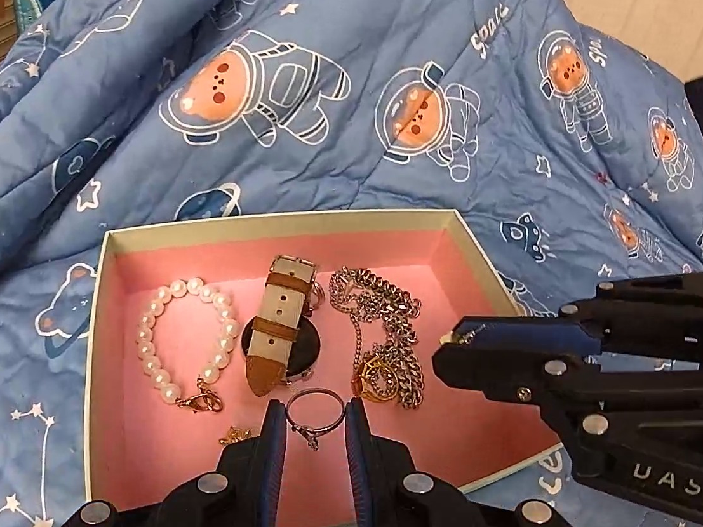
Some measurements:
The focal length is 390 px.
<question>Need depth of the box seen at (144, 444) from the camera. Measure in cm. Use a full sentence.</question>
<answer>The camera is separated from the box seen at (144, 444) by 15.7 cm.</answer>
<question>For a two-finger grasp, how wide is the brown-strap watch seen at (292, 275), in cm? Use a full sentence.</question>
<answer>The width across the brown-strap watch seen at (292, 275) works out to 1.7 cm.</answer>
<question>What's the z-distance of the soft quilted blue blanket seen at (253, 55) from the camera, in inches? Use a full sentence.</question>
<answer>The camera is separated from the soft quilted blue blanket seen at (253, 55) by 7.5 in.</answer>
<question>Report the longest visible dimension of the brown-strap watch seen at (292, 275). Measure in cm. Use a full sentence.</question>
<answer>From one end to the other, the brown-strap watch seen at (292, 275) is roughly 5.9 cm.</answer>
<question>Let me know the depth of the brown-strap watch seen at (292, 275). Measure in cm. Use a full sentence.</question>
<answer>The brown-strap watch seen at (292, 275) appears at a camera distance of 15.7 cm.</answer>
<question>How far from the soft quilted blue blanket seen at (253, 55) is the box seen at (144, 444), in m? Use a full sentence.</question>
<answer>The estimated distance from the soft quilted blue blanket seen at (253, 55) to the box seen at (144, 444) is 0.218 m.</answer>
